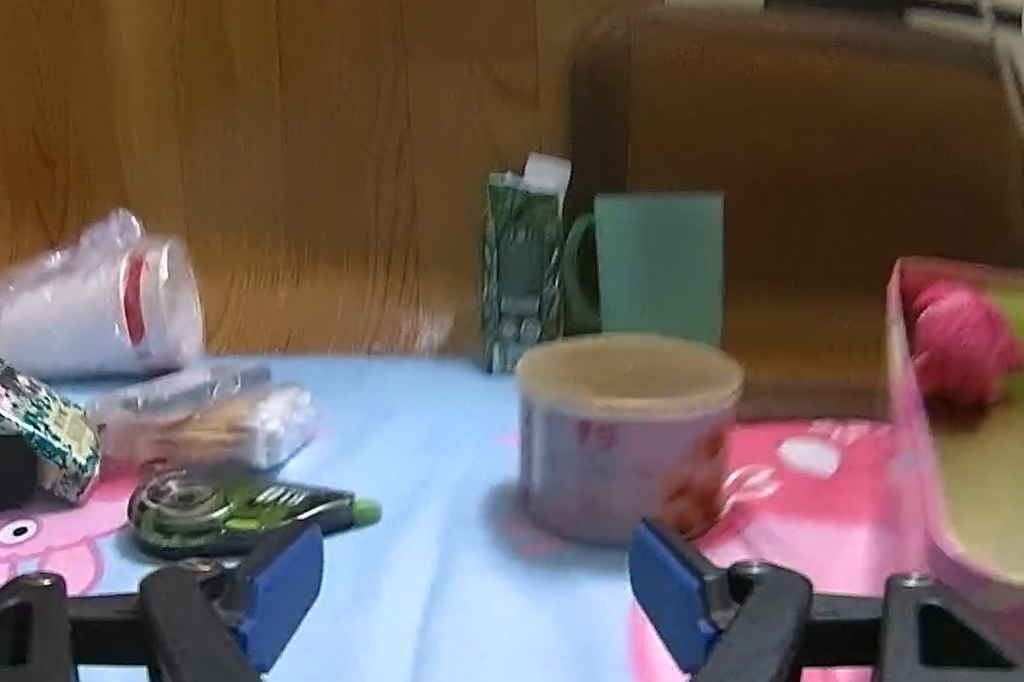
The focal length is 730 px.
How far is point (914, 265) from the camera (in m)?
0.348
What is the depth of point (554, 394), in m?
0.251
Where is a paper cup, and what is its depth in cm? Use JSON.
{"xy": [625, 422], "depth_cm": 23.8}
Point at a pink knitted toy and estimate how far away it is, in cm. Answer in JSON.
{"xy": [967, 346], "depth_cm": 30.6}
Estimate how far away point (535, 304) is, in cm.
44.1
